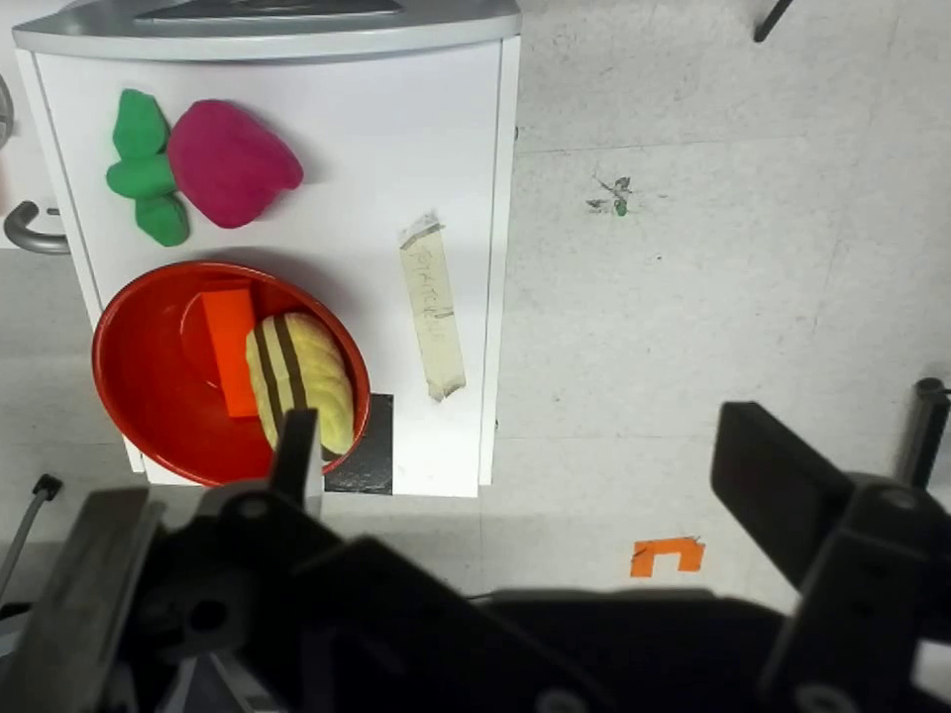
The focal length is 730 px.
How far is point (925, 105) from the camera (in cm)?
107.4
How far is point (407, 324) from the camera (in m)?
0.431
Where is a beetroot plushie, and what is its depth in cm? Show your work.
Location: (235, 166)
Edges: (181, 116), (268, 204)
Span in the image = sqrt((268 - 181)^2 + (204 - 116)^2) = 124 px
Actual span ≈ 6.0 cm
Distance from the camera = focal length * actual span / span in the image = 730 * 6.0 / 124 = 35.3 cm
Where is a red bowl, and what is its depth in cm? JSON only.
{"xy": [156, 374], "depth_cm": 45.3}
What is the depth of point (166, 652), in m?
0.099
